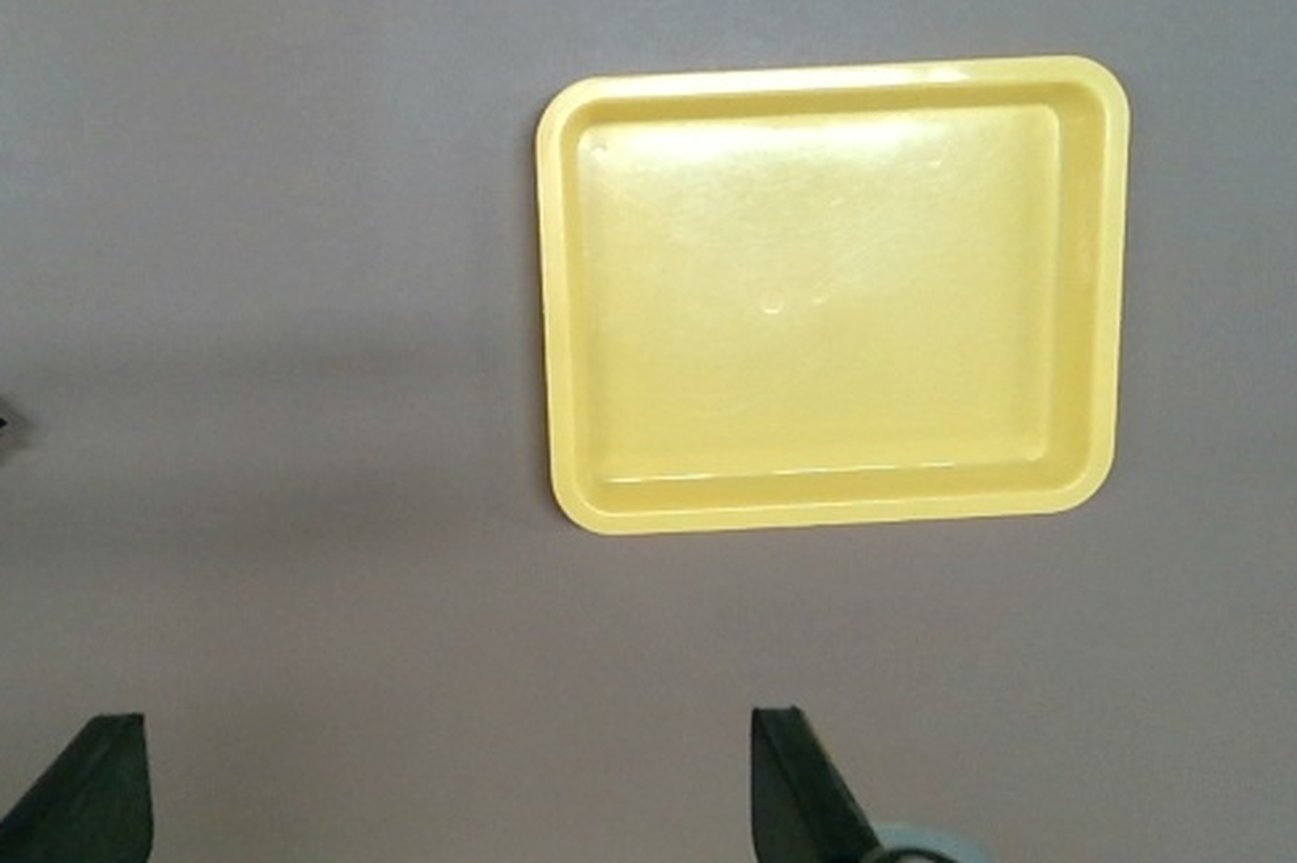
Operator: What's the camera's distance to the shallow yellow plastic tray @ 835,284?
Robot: Around 61 cm.
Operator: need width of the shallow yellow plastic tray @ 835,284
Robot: Around 33 cm.
